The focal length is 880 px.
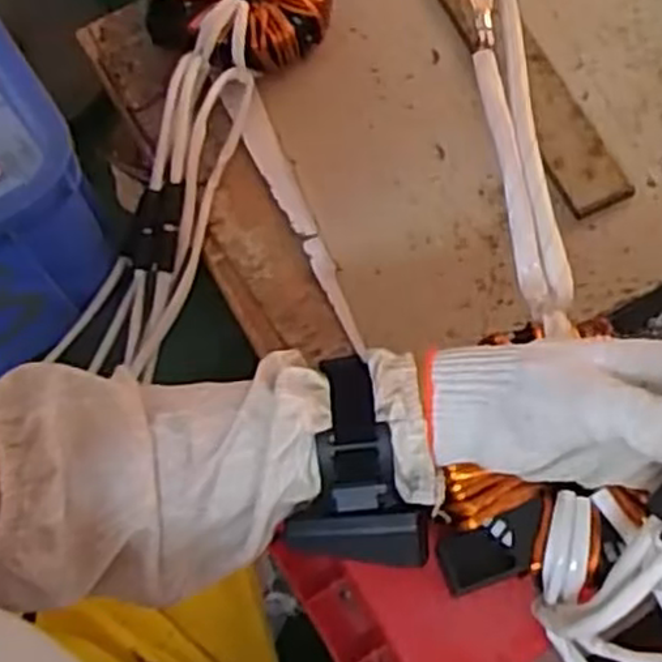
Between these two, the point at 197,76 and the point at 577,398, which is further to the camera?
the point at 197,76

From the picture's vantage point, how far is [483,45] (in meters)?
0.594

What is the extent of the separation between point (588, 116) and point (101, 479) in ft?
1.676

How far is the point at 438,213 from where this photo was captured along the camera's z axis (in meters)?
0.707

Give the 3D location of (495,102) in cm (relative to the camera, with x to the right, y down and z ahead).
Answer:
(10.9, -15.1, 57.3)

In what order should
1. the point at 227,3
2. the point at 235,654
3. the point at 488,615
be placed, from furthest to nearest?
the point at 227,3
the point at 235,654
the point at 488,615

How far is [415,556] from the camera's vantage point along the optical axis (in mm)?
438

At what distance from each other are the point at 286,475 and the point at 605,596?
152 millimetres

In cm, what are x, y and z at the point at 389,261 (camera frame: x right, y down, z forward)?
(4.7, -5.5, 69.7)

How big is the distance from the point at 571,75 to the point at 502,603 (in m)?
0.473

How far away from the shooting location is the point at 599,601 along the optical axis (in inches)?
15.48

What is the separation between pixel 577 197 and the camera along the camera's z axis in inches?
27.22

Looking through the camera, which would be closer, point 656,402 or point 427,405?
point 656,402

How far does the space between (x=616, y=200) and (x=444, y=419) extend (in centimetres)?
36.4

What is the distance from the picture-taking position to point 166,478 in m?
0.402

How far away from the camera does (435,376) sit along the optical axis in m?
0.412

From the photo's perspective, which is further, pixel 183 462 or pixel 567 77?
pixel 567 77

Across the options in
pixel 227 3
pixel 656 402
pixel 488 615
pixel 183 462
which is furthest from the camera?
pixel 227 3

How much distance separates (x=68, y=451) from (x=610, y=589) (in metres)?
0.249

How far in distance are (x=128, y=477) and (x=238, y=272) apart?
326 millimetres

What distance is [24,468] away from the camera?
1.264 feet

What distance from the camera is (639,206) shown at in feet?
2.277

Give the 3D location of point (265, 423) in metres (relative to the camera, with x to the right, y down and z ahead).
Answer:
(-0.030, 0.043, 0.415)
